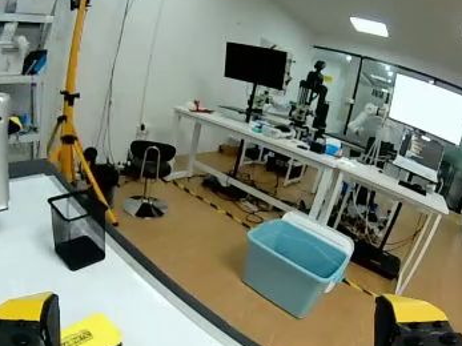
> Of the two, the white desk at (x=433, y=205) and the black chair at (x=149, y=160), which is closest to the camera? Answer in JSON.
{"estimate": "white desk"}
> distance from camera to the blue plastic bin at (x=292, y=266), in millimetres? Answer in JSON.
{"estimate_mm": 1303}
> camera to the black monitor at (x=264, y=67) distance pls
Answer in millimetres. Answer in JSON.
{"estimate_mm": 2328}
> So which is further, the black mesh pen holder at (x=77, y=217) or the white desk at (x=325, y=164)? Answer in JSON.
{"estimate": "white desk"}
